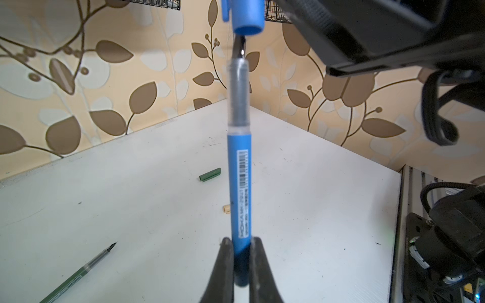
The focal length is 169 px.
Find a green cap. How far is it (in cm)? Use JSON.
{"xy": [210, 174], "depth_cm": 42.3}
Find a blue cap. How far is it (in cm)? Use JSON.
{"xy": [246, 16], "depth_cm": 6.4}
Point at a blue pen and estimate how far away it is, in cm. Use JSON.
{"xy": [238, 183], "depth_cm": 7.7}
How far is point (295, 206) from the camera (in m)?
0.384
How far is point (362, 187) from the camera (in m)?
0.443
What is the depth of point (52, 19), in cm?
35.8
